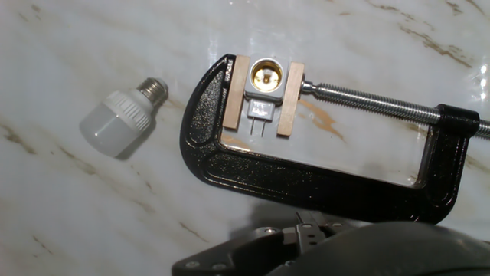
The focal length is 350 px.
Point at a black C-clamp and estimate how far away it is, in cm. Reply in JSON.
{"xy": [307, 180], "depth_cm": 36.3}
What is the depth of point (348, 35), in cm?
37.5
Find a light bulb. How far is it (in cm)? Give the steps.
Location: (122, 115)
Edges: (93, 146), (159, 80)
Apparent size = sqrt((159 - 93)**2 + (146 - 80)**2) = 93 px
Real size ~ 9.2 cm
Depth = focal length * real size / apparent size = 350 * 9.2 / 93 = 34.6 cm
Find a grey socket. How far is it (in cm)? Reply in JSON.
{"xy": [266, 77], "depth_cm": 35.2}
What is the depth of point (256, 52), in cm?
37.7
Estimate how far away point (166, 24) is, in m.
0.38
